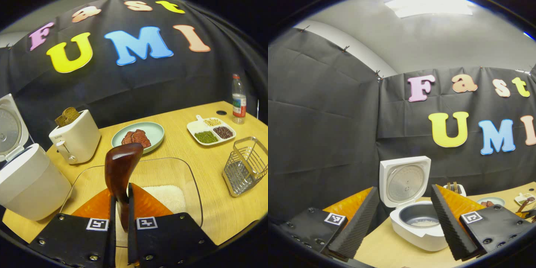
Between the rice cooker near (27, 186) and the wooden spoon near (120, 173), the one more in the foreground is the wooden spoon.
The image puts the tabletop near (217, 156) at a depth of 0.273 m.
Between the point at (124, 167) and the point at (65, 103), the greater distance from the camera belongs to the point at (65, 103).
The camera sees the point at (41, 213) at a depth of 0.166 m.
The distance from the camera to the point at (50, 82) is 0.551 m.
